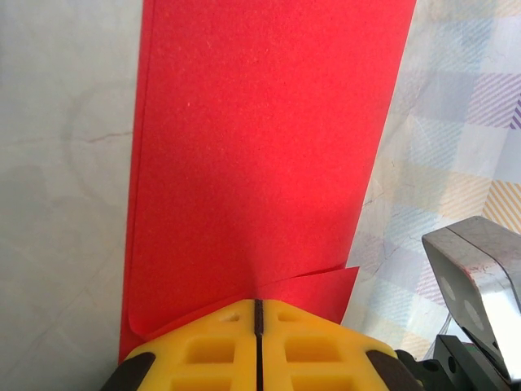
From the camera's perspective on the wrist, up or down to point at the red paper sheet at column 264, row 95? -> up
